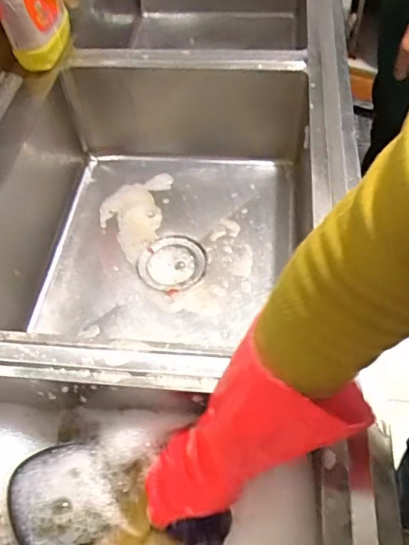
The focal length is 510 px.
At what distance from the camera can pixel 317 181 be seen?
65.7 centimetres

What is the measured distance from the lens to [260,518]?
0.51 m

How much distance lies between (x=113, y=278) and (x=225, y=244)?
19.2 cm

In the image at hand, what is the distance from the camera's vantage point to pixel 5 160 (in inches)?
29.46

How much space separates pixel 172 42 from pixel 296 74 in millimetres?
542

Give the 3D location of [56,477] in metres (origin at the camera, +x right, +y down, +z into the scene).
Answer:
(-0.157, 0.218, 0.550)

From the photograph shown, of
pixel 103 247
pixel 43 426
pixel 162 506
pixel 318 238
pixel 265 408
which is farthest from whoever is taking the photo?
pixel 103 247

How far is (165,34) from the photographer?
4.073 feet

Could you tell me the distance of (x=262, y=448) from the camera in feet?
1.41

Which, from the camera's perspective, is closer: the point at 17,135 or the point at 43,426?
the point at 43,426

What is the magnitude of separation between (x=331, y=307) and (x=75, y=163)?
75.6cm

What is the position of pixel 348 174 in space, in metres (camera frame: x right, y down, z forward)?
(0.188, -0.129, 0.655)

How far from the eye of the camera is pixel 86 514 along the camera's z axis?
541 millimetres

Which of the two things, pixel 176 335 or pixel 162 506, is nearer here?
pixel 162 506

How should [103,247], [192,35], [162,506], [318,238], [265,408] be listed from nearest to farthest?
[318,238]
[265,408]
[162,506]
[103,247]
[192,35]

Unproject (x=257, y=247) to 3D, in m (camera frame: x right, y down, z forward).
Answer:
(0.088, -0.042, 0.834)

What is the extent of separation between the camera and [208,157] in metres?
0.95

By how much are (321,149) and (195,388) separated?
37.3 cm

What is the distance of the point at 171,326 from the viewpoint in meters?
0.76

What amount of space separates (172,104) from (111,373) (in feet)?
1.75

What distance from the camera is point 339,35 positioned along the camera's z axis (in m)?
0.84

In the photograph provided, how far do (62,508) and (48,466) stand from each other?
4.5 cm

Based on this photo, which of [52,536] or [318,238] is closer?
[318,238]
